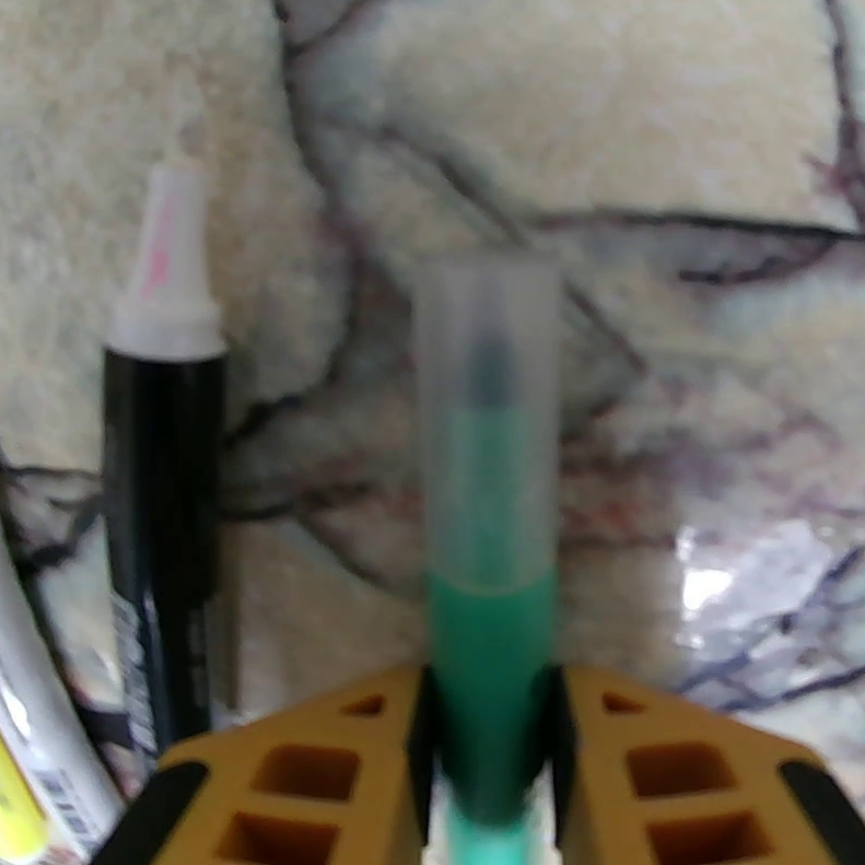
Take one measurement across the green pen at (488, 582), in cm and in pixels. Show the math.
Actual span ≈ 1.4 cm
Endpoints: (430, 582), (553, 582)
Span in the image = 553 - 430 = 123 px
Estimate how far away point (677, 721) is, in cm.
7.1
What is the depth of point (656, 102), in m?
0.078
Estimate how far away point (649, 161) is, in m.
0.079
